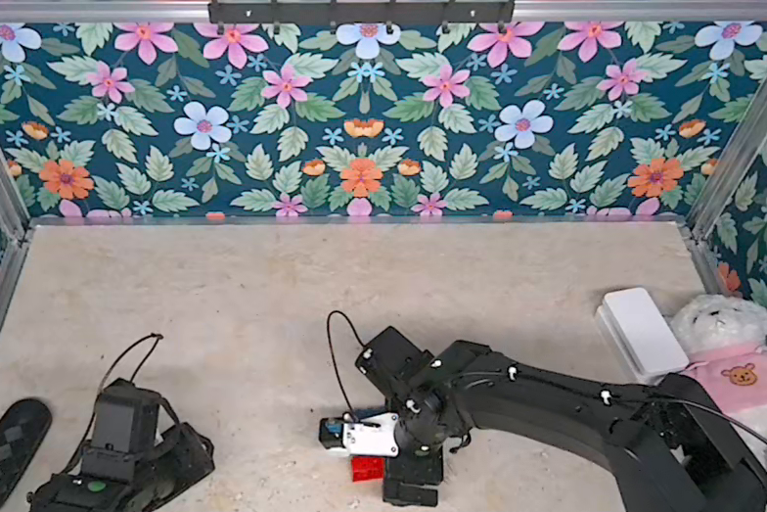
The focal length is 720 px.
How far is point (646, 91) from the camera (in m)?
1.07
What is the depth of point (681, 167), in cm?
118.4
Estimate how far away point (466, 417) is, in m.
0.68
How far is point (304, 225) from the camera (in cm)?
122.3
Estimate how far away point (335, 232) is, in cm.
121.3
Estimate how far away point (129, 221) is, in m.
1.26
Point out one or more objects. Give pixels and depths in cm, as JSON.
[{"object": "black oval remote pad", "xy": [21, 434], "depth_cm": 94.2}]
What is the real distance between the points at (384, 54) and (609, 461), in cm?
69.4
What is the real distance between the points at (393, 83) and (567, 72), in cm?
25.5
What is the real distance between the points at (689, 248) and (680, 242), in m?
0.02
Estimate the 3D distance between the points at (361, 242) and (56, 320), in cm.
50.2
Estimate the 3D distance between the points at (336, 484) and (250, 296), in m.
0.34
